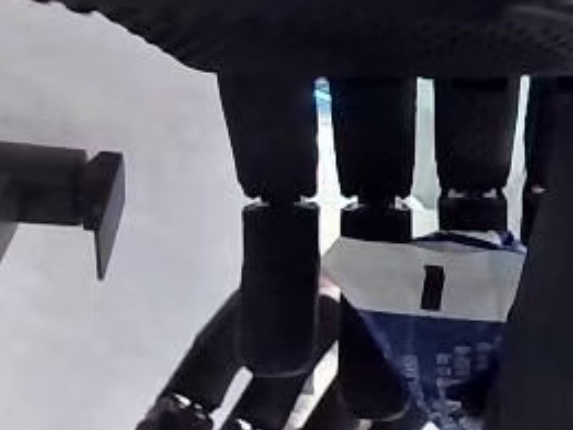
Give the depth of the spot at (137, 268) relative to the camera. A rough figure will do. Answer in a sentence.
The spot at (137, 268) sits 0.59 meters from the camera.
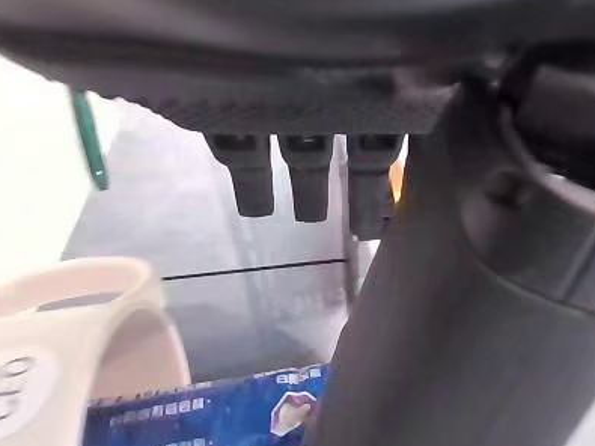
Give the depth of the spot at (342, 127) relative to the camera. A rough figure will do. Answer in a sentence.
The spot at (342, 127) sits 0.08 meters from the camera.
